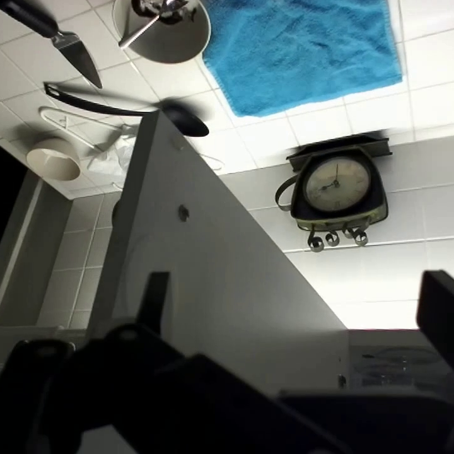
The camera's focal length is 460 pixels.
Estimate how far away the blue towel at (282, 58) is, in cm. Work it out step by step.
True size: about 31.9 cm
Opposite edges: (203, 58), (397, 58)
Apparent size = 397 - 203 = 194 px
Depth = focal length * true size / apparent size = 460 * 31.9 / 194 = 75.6 cm
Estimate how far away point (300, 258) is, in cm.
92.7
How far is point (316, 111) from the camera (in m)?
0.90
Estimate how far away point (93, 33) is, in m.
0.79
